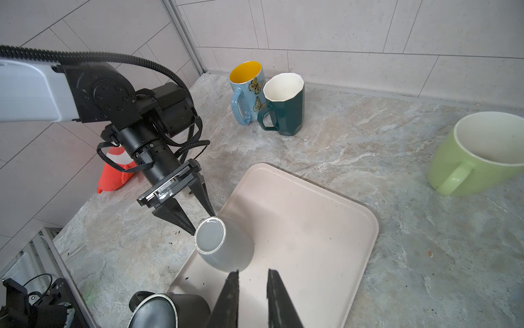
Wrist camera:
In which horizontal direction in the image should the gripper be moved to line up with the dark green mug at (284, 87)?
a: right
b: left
a
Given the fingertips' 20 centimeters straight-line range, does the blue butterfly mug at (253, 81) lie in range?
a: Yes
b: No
b
